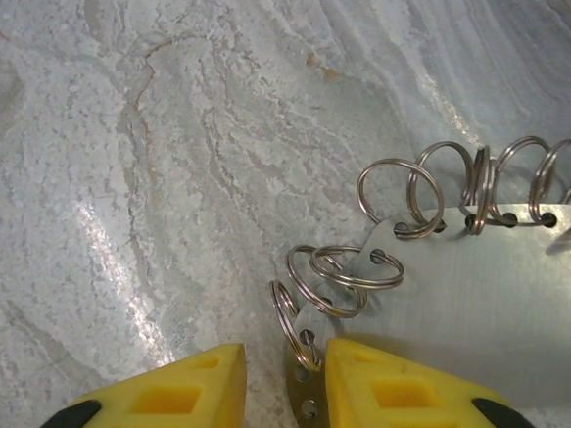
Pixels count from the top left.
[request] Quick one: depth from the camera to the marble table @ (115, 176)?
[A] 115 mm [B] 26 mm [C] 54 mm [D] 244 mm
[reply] [A]
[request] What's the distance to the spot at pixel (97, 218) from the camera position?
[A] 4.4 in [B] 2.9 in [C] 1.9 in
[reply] [A]
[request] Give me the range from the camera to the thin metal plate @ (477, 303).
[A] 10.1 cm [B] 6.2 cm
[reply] [A]
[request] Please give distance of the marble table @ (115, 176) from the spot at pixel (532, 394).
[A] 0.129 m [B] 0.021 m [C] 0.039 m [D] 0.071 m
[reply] [A]
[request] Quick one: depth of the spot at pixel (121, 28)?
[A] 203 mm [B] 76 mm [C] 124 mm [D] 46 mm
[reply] [C]
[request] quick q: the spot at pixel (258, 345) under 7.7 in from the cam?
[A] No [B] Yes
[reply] [B]
